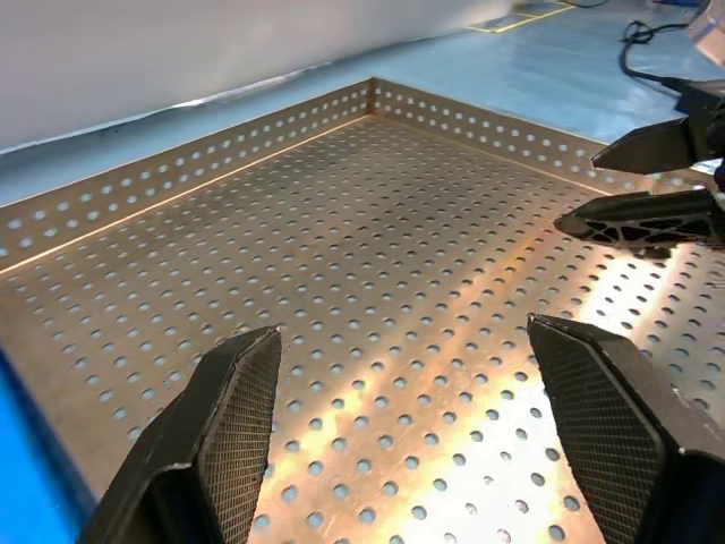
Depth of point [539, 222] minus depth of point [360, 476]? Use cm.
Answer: About 15.3 cm.
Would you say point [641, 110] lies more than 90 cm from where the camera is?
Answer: No.
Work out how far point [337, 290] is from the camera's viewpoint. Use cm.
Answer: About 29.6 cm.
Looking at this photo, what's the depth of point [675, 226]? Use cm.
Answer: About 20.8 cm.
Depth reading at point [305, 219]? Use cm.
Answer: About 35.5 cm.
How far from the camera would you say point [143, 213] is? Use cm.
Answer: About 36.0 cm.
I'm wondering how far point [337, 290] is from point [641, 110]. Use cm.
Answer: About 45.1 cm.
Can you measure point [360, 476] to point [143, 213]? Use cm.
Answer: About 27.9 cm.
